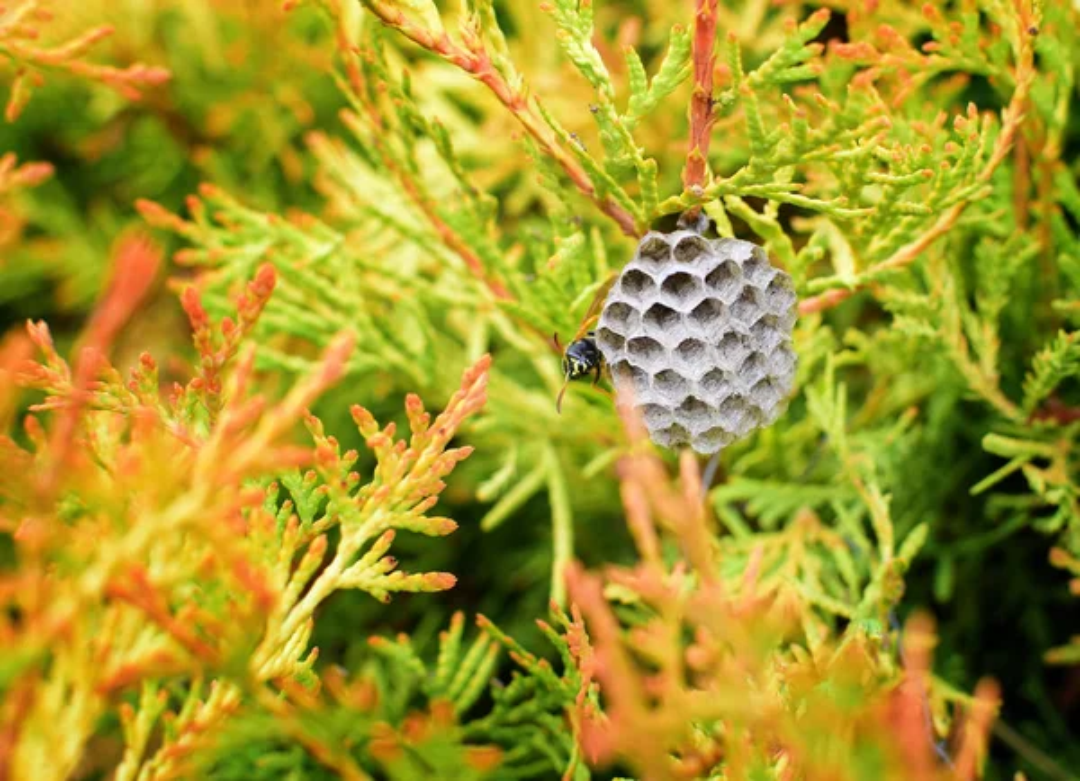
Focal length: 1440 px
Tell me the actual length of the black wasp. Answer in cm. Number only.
1.9
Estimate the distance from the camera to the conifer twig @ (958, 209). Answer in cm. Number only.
19.4
